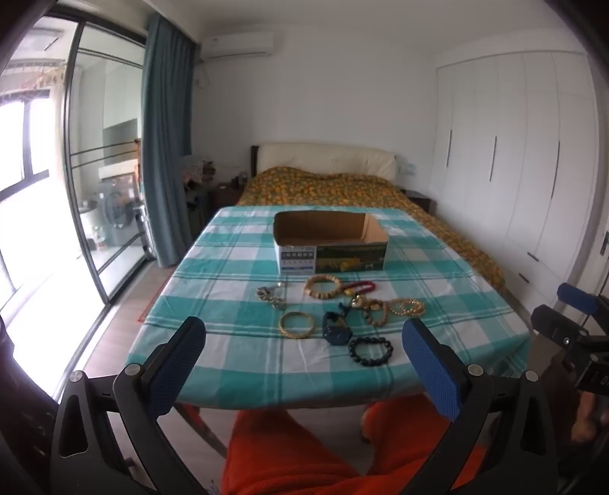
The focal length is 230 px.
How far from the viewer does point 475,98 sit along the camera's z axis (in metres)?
1.626

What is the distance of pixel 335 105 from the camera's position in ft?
7.779

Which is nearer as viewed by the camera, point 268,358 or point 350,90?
point 268,358

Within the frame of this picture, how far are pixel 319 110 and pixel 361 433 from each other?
2929 millimetres

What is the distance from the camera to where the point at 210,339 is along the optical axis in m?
0.375

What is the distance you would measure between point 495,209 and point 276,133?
252.6 cm

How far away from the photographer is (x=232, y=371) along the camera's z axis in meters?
0.323

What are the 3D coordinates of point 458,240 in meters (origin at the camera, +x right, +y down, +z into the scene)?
(1.153, -0.085, 1.462)

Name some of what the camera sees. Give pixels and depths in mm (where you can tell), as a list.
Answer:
- checked tablecloth (236, 354): 354 mm
- cardboard box (330, 244)

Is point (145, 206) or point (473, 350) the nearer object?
point (473, 350)

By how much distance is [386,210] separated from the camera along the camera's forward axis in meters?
1.068

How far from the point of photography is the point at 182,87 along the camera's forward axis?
1875mm

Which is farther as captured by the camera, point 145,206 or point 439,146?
point 439,146

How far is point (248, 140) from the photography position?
2521 mm

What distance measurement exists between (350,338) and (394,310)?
5.00 inches

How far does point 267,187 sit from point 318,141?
902 millimetres

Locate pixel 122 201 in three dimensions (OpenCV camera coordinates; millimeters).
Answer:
(-1831, -518, 1846)

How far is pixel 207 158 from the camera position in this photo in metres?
2.510
